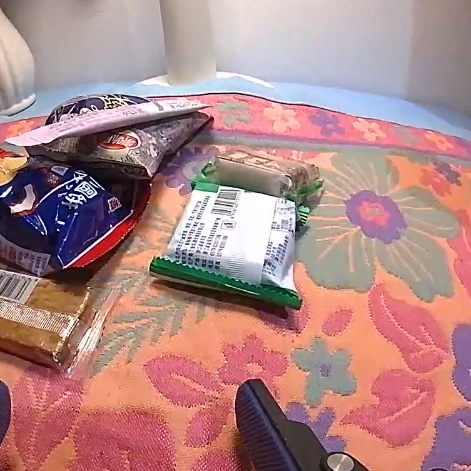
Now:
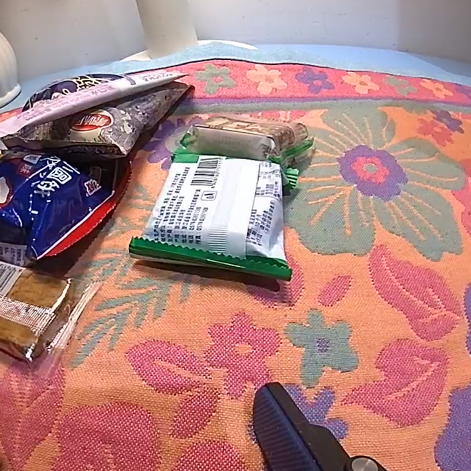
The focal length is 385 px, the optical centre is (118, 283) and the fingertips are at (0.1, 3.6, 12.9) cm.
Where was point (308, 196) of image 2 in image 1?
[316, 234]
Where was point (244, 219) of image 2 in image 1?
[261, 250]
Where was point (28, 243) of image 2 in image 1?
[53, 251]
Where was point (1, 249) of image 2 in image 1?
[21, 254]
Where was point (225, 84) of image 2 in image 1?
[243, 118]
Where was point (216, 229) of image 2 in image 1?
[234, 257]
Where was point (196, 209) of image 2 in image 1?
[216, 236]
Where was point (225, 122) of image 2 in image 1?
[245, 157]
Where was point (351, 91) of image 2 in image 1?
[360, 137]
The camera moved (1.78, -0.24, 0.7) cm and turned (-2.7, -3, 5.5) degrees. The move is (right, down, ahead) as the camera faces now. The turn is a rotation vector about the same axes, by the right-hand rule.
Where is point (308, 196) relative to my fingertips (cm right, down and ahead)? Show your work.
Match in image 1: (316, 234)
Lens distortion: too large to triangulate
Depth by eye ≈ 16.9 cm
Right of the camera ≈ 9.3 cm
Down from the camera ≈ -4.2 cm
Offset = (right, down, depth) − fingertips = (9.3, -4.2, 16.9) − (0.1, 3.6, 12.9) = (9.2, -7.8, 4.0) cm
Would the fingertips close on that exact spot? no
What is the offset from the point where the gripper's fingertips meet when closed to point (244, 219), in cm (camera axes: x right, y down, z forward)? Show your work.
Match in image 1: (261, 250)
Lens distortion: too large to triangulate
Depth by eye ≈ 14.6 cm
Right of the camera ≈ 5.0 cm
Down from the camera ≈ -2.5 cm
Offset = (right, down, depth) − fingertips = (5.0, -2.5, 14.6) − (0.1, 3.6, 12.9) = (4.9, -6.1, 1.7) cm
Would the fingertips close on that exact spot? no
